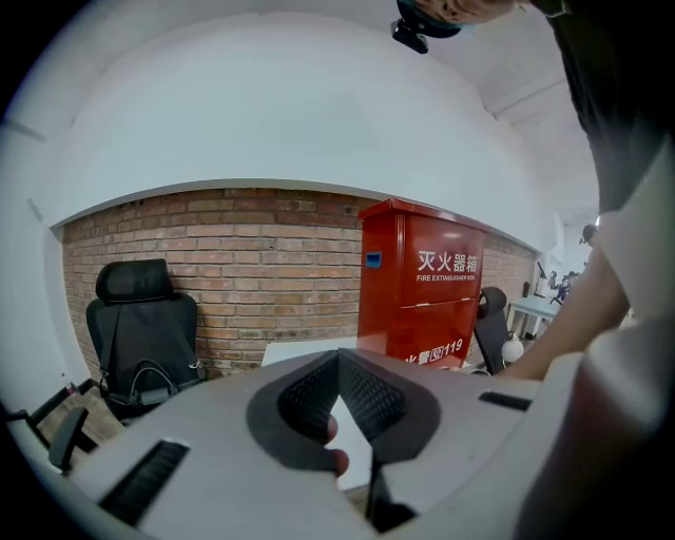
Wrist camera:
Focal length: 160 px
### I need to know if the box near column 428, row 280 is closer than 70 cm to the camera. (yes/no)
yes

